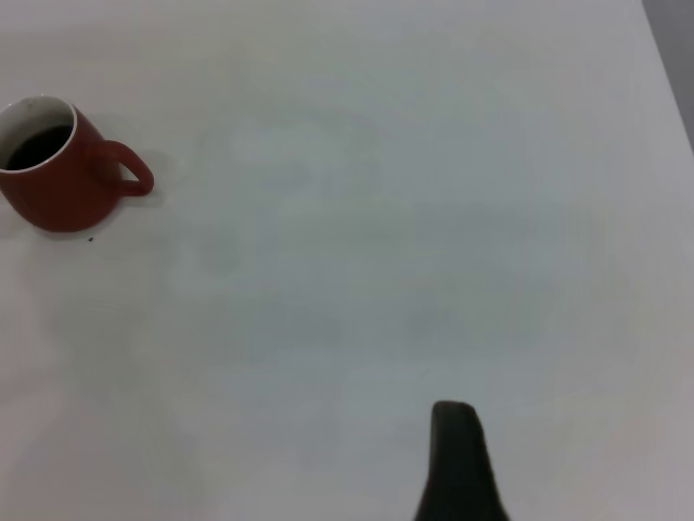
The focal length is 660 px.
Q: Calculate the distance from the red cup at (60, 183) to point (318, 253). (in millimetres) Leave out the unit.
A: 215
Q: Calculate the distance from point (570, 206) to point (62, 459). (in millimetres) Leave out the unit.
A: 455
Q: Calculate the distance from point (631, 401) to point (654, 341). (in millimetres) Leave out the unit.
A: 54
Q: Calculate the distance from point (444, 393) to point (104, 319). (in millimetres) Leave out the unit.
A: 279
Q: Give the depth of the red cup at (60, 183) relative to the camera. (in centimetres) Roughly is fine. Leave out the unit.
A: 53
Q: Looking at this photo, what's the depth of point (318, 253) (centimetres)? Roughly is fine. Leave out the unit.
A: 56
